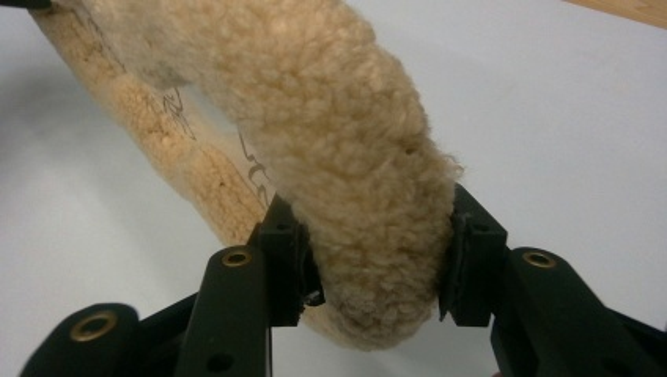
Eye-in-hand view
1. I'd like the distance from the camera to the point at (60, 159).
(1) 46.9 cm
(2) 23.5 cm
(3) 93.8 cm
2
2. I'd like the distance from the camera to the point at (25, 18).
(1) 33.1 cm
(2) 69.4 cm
1
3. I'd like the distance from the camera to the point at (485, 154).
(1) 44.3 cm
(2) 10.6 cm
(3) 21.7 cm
3
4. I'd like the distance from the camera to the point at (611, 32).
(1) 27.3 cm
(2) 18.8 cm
1
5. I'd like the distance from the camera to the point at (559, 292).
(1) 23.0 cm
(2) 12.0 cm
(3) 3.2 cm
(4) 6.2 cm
4
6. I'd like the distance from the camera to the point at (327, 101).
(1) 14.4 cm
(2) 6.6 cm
2
